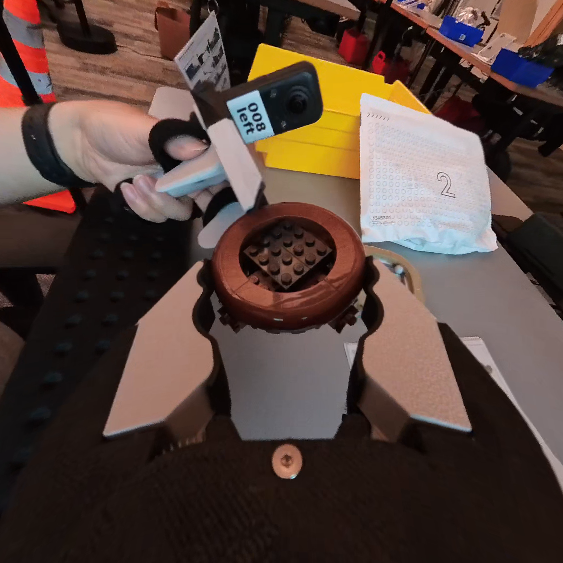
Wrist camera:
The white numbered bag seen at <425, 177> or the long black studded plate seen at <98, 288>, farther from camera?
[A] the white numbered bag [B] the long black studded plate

[A] the white numbered bag

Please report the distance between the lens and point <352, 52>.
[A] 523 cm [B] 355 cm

[B] 355 cm

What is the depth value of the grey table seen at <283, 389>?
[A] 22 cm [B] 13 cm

[A] 22 cm

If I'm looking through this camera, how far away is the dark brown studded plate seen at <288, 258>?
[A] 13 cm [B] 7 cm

[A] 13 cm

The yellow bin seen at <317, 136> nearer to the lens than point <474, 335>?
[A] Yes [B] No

[B] No

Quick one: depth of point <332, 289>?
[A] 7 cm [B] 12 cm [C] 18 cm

[B] 12 cm

